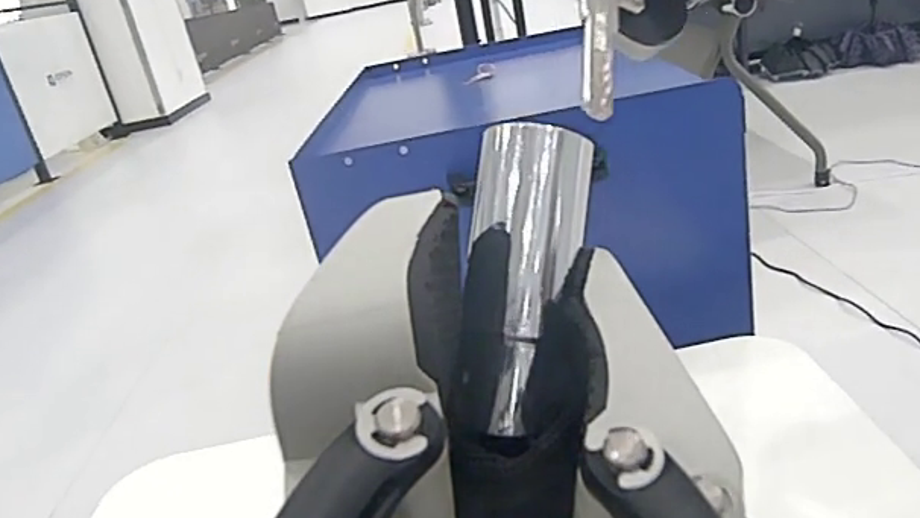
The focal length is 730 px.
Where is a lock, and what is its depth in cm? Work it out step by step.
Pixel: (526, 211)
Endpoints: (502, 432), (540, 124)
Size in pixels = √((540 - 502)² + (432 - 124)²) = 310 px
Real size ≈ 5.3 cm
Distance from the camera = focal length × real size / size in pixels = 730 × 5.3 / 310 = 12.5 cm
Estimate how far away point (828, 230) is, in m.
2.252
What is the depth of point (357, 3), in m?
7.184
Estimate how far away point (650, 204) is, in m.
0.661
